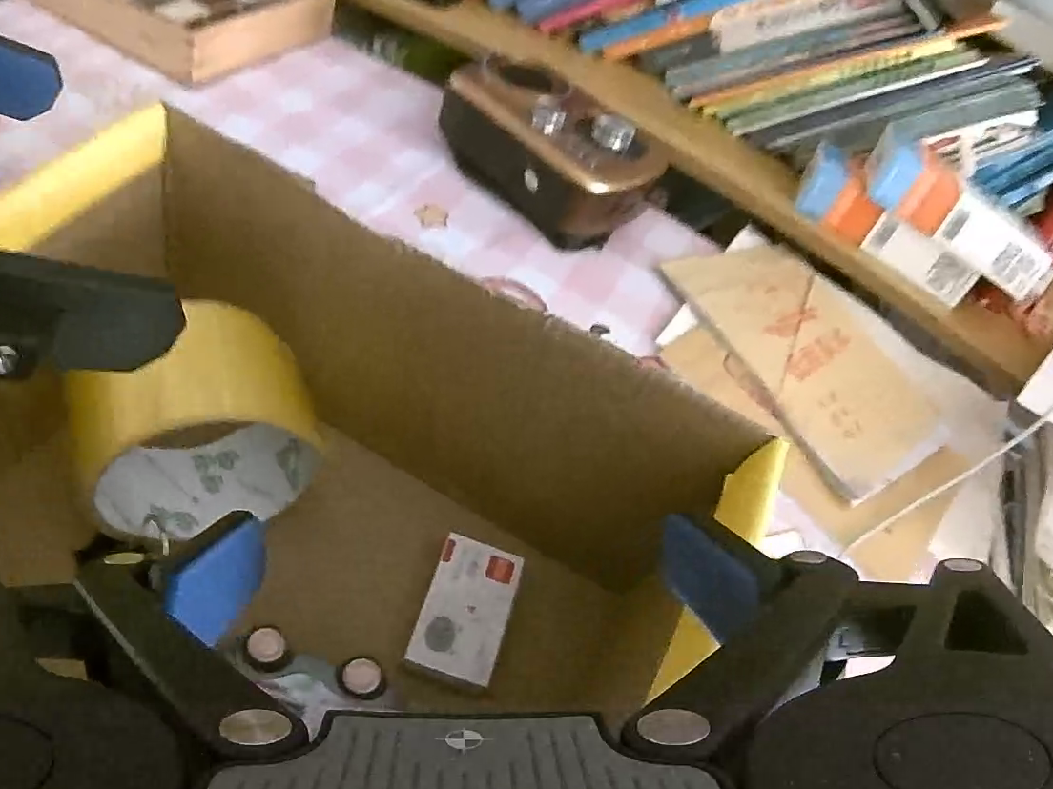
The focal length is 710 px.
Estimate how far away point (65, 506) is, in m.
0.239
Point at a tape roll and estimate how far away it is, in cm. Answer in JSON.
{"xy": [237, 356], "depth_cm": 21.4}
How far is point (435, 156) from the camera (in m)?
0.451
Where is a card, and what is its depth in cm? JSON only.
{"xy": [464, 614], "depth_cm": 24.1}
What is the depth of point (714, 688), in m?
0.060
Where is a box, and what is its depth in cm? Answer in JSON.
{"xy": [425, 356], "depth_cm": 23.8}
